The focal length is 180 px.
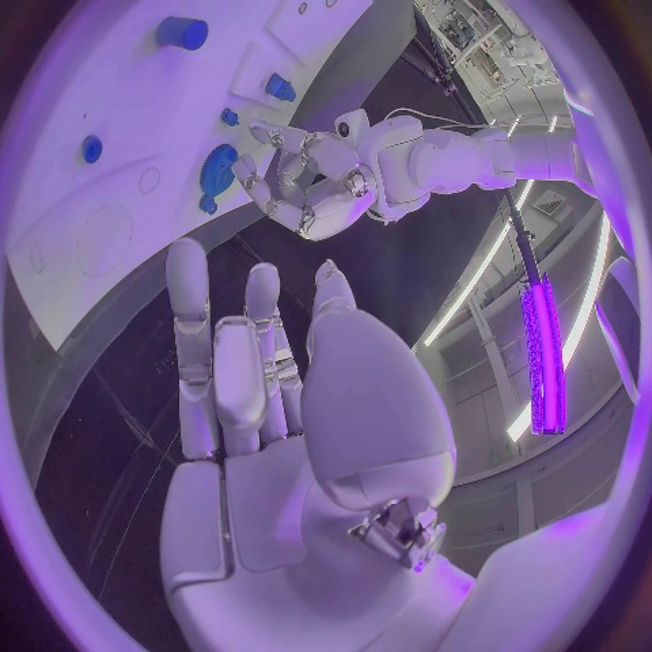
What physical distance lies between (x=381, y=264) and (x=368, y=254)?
0.082 metres

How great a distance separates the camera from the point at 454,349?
261.7 cm

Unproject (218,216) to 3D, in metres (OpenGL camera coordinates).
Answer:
(-0.176, 0.151, -0.268)

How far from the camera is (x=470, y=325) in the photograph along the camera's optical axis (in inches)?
98.54

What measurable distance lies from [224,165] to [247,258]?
839mm

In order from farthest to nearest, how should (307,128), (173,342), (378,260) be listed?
(378,260)
(173,342)
(307,128)

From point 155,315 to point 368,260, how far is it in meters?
1.011

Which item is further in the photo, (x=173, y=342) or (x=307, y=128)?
(x=173, y=342)

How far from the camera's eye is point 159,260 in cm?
18.9

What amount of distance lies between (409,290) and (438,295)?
204 mm

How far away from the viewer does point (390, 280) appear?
95.2 cm

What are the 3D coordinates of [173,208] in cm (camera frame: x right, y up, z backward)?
(-17.5, 11.2, -16.1)

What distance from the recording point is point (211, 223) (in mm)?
262

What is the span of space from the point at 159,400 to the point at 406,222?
1.221 meters

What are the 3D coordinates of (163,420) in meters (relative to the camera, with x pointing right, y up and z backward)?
(-0.565, -0.277, -0.489)

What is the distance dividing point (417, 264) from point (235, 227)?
0.892 metres

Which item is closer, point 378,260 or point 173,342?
point 173,342

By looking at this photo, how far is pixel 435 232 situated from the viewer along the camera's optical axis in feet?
2.569

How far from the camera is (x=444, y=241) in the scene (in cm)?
79.5

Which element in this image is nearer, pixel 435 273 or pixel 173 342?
pixel 173 342

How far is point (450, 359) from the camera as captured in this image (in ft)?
8.527

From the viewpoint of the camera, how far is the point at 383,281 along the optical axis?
957 mm

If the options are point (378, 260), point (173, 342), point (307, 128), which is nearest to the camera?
point (307, 128)
